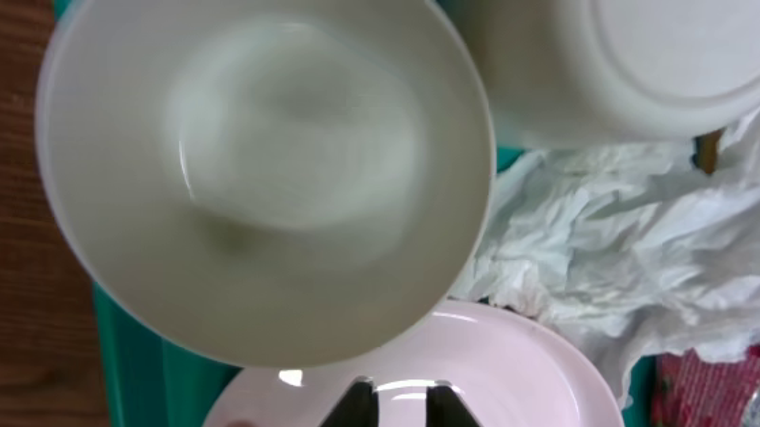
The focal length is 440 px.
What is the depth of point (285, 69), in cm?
14.7
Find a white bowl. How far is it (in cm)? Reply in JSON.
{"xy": [268, 147], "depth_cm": 15.3}
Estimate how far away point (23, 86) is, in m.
0.152
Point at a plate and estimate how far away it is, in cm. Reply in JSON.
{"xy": [535, 393], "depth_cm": 19.7}
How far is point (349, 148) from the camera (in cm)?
15.6
